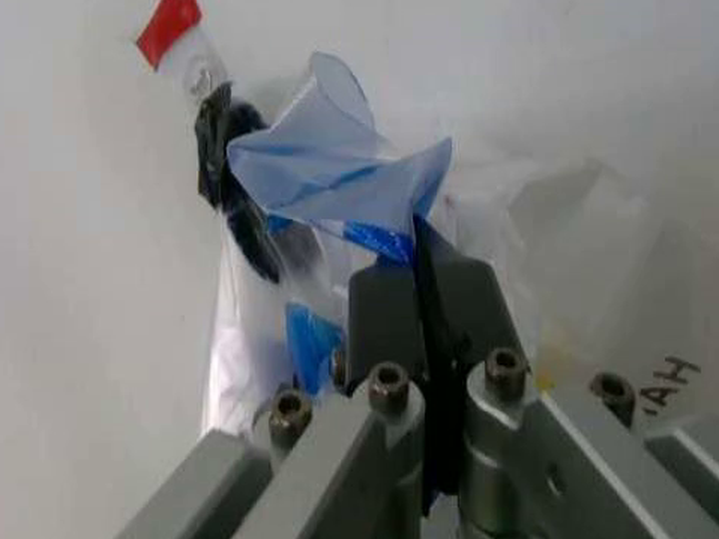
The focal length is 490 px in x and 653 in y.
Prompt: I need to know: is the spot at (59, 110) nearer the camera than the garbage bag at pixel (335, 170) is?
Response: No.

